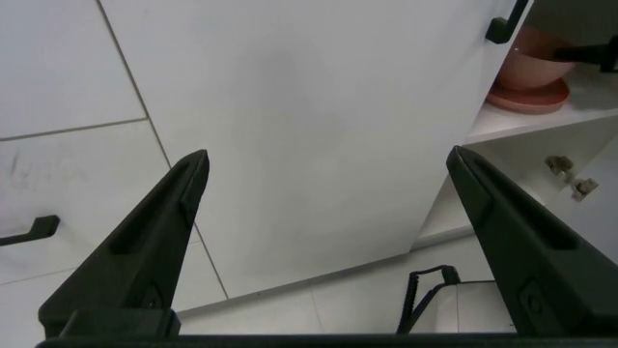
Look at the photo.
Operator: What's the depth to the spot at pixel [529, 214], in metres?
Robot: 0.092
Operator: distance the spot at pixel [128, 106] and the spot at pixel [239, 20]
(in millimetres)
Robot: 115
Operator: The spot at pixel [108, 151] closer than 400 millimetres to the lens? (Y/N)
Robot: Y
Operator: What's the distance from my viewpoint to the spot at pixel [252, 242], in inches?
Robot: 17.8
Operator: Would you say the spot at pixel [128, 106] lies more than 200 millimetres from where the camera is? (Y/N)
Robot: Y
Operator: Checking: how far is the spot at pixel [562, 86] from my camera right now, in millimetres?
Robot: 529
